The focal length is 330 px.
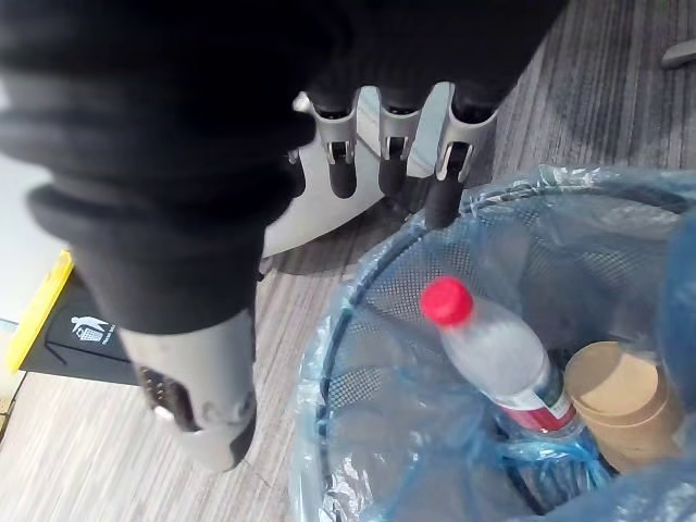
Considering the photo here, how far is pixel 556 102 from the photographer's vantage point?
0.523m

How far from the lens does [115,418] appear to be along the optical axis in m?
1.273

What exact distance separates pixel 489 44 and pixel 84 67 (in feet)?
0.211

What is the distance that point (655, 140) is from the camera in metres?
0.404

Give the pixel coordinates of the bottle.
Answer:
(498, 357)

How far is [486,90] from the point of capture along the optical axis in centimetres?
8.2

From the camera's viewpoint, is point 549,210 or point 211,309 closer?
point 211,309

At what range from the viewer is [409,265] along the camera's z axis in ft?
0.732

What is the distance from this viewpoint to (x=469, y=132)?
11.7 centimetres

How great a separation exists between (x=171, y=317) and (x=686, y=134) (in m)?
0.573

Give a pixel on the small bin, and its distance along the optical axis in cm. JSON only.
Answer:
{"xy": [376, 278], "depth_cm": 22.1}

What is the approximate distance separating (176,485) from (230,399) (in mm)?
951

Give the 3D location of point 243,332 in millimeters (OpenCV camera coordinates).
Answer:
(-22, 14, 76)

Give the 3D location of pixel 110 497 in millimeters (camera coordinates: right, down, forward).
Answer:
(-684, 677, 977)

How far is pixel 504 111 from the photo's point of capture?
590 mm

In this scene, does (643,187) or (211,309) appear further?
(643,187)

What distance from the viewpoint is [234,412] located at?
8.3cm

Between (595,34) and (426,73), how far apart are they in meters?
0.704

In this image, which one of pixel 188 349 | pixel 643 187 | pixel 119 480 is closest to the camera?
pixel 188 349
